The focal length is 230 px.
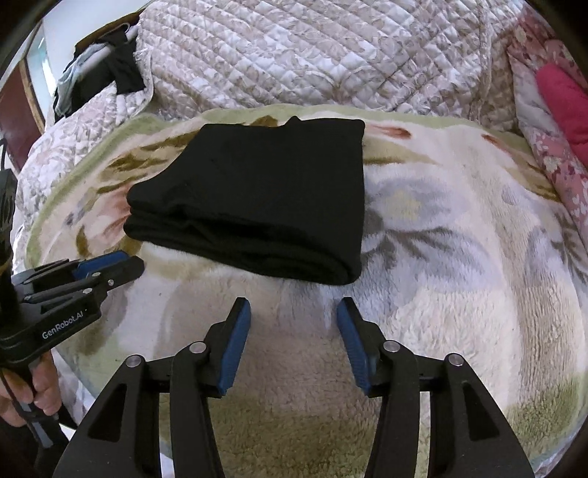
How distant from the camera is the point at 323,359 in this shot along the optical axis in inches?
4.13

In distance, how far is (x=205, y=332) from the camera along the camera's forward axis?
120 millimetres

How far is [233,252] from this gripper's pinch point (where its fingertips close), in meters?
0.05

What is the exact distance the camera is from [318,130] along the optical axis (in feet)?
0.69

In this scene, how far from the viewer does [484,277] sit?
11.1 centimetres

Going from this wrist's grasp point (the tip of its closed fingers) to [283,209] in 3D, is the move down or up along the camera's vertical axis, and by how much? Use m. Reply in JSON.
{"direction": "up", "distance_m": 0.058}

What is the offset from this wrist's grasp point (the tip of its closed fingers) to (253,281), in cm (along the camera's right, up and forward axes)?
(-2.5, 1.5, 1.0)

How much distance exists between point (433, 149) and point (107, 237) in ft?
1.38

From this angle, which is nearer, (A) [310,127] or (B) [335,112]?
(A) [310,127]

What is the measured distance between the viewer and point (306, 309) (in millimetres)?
124

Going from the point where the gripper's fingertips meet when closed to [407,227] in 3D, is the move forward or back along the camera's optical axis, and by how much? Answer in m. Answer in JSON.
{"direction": "forward", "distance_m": 0.024}

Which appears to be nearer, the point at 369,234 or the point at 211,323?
the point at 211,323

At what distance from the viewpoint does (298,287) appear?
13.4cm

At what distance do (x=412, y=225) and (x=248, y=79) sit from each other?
426mm

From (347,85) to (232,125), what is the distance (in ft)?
0.78

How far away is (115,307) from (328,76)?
1.490ft

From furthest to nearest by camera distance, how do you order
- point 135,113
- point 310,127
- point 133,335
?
1. point 135,113
2. point 310,127
3. point 133,335

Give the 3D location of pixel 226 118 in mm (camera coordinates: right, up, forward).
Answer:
(-123, 240, 364)

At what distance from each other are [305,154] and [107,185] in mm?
314

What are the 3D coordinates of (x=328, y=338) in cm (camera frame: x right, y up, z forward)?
(1.9, -4.8, 11.1)

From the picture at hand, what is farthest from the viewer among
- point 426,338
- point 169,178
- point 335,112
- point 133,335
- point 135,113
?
point 135,113

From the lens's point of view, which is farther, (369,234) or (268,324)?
(369,234)

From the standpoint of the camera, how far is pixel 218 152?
0.21 meters

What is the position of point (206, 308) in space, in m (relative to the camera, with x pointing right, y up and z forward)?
(-0.053, -0.038, 0.131)

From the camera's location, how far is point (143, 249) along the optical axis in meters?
0.18

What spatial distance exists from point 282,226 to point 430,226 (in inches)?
4.56

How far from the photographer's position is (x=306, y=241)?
115 mm
